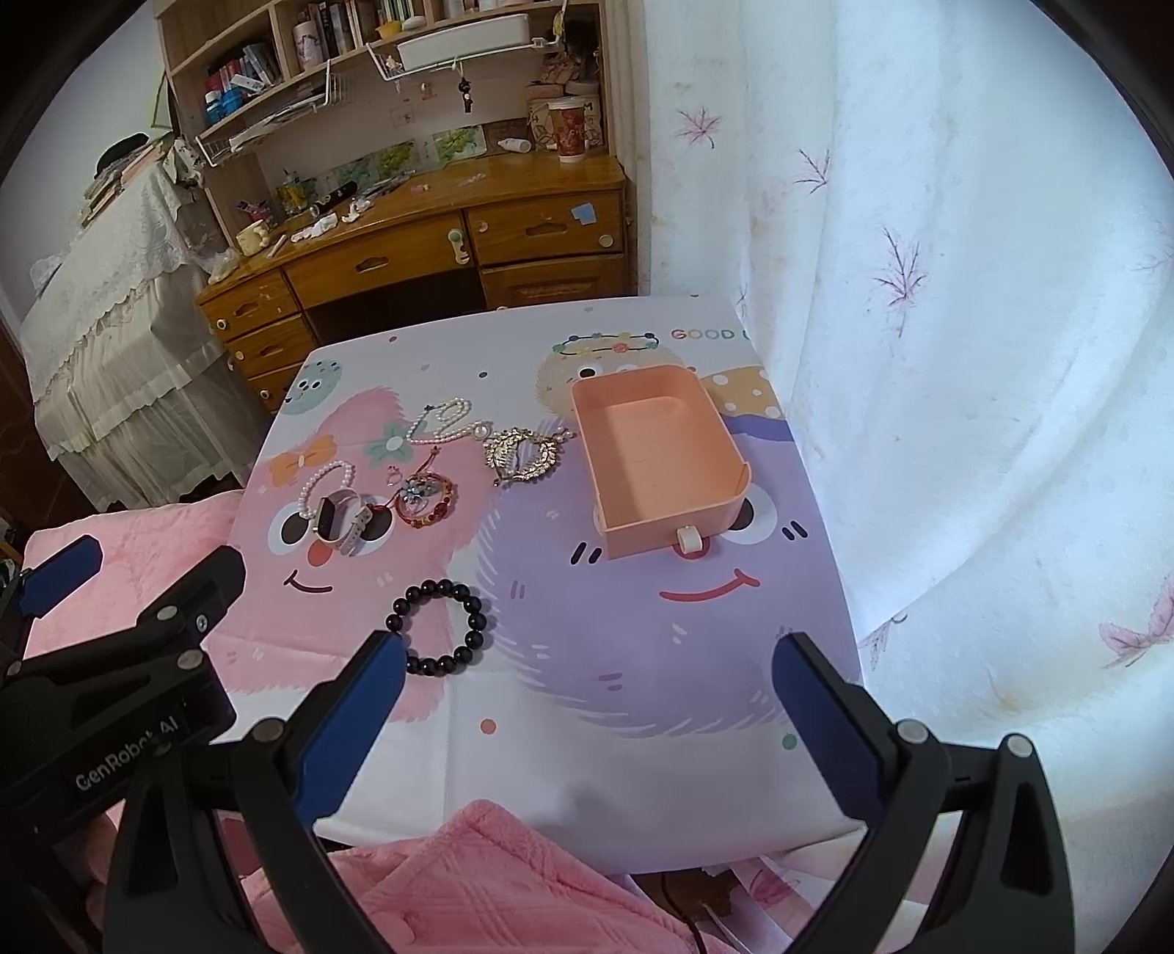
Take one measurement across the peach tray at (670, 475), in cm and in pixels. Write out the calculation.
Physical size ≈ 13.7 cm
Edges: (591, 475), (736, 447)
Apparent size = √((736 - 591)² + (475 - 447)²) = 148 px
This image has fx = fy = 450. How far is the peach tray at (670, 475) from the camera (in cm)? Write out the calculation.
Depth = focal length · physical size / apparent size = 450 · 13.7 / 148 = 41.7 cm
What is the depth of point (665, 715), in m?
0.30
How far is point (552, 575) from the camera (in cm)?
37.4
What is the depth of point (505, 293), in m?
0.97
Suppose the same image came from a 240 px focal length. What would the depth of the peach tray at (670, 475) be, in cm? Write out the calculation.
Depth = focal length · physical size / apparent size = 240 · 13.7 / 148 = 22.2 cm
